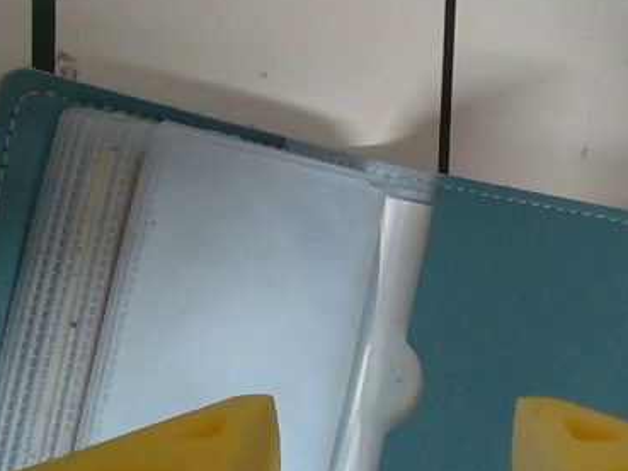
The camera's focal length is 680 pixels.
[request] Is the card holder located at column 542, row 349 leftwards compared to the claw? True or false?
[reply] false
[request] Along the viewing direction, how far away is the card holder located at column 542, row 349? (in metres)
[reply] 0.149
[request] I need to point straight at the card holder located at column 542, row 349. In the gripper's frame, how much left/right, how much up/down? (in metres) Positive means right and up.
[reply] 0.033, -0.027
